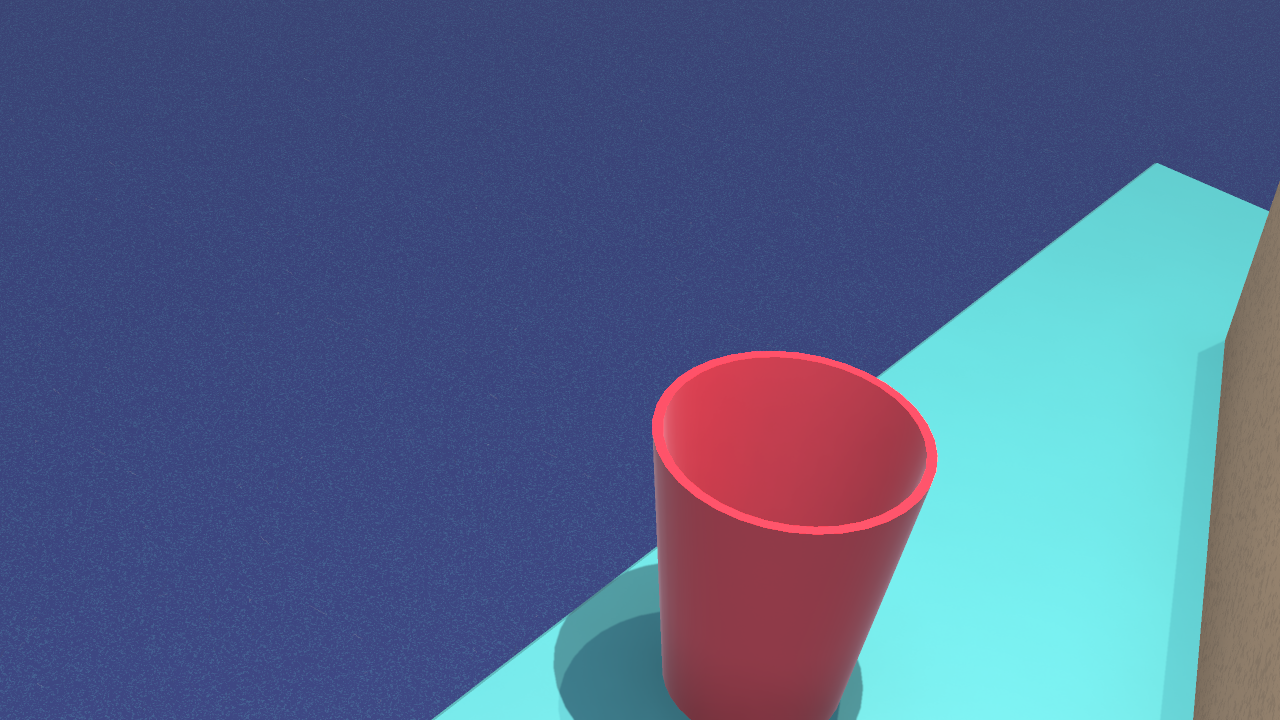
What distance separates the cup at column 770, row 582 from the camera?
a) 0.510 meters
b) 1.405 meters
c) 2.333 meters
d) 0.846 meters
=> a) 0.510 meters
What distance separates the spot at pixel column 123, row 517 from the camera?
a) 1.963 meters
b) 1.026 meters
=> a) 1.963 meters
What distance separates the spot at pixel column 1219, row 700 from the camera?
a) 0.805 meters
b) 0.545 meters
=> b) 0.545 meters
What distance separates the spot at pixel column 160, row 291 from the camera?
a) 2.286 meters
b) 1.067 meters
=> a) 2.286 meters
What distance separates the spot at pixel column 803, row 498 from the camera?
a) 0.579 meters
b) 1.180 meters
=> a) 0.579 meters
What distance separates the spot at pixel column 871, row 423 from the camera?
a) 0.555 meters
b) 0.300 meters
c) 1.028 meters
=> a) 0.555 meters
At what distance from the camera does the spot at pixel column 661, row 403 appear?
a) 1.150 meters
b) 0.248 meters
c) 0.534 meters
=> c) 0.534 meters
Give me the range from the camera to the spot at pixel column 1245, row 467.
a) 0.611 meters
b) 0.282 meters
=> a) 0.611 meters
